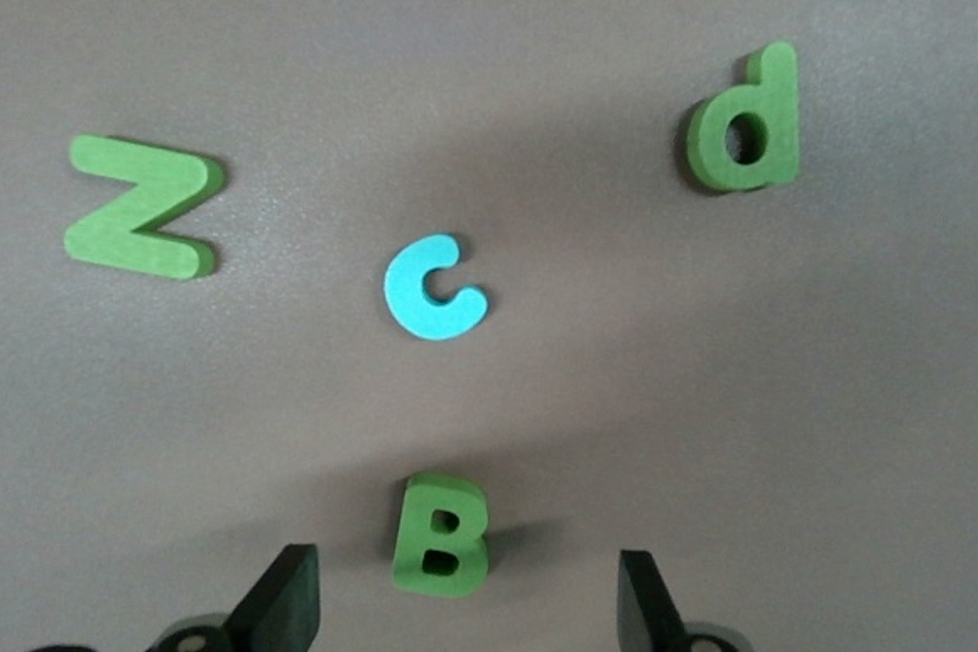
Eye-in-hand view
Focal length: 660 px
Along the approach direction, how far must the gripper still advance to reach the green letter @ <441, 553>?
16 mm.
